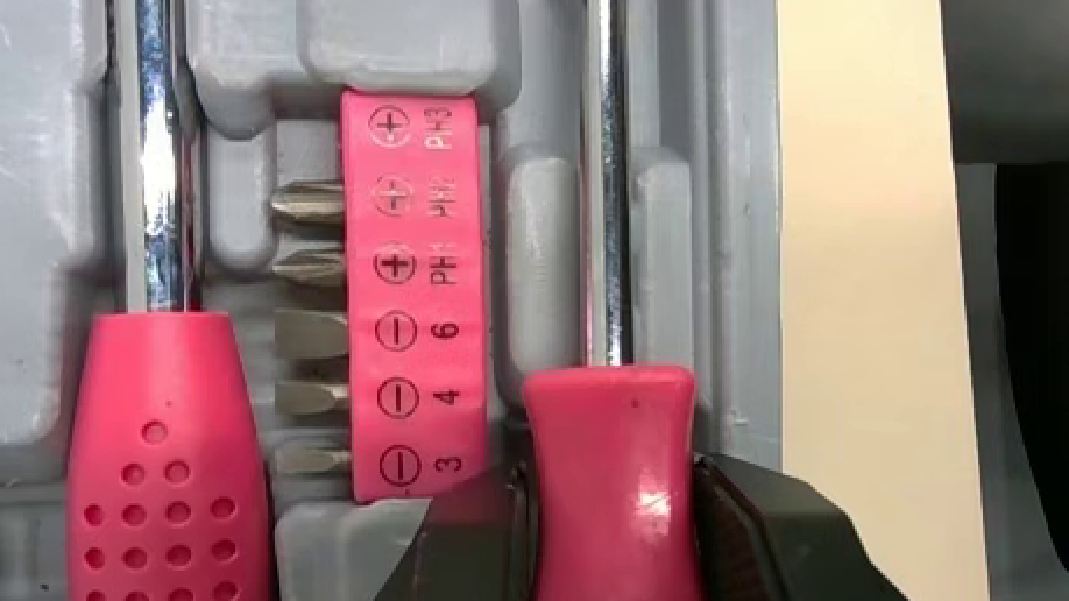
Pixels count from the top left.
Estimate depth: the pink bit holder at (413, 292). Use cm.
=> From where the picture was taken, the pink bit holder at (413, 292) is about 10.9 centimetres away.
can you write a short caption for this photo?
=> a gripper reaches around a pink handle in a gray tool case, next to a set of screwdriver bits.
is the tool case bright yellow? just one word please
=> no
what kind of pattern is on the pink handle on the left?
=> small round dimples in rows
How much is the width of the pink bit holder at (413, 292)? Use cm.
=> The physical width of the pink bit holder at (413, 292) comes out to 1.7 centimetres.
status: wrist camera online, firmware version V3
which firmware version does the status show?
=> the status shows firmware version V3.
